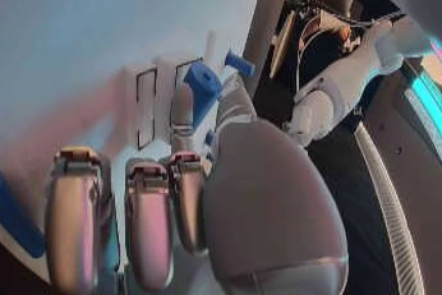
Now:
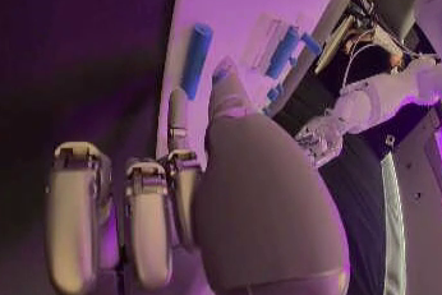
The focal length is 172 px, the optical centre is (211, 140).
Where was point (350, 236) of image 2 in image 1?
[344, 222]
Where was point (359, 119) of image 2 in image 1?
[321, 122]
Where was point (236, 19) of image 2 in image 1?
[67, 114]
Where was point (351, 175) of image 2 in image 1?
[329, 161]
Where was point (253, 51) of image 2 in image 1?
[135, 127]
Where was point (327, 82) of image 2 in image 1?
[284, 81]
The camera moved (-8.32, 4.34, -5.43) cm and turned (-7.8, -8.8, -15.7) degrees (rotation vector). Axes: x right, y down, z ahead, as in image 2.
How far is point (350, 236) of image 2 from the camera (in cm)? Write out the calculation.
In image 1: (344, 222)
Lens distortion: too large to triangulate
Depth by eye ≈ 111.5 cm
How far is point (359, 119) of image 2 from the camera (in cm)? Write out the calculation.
In image 1: (321, 122)
Lens distortion: too large to triangulate
Depth by eye ≈ 35.3 cm
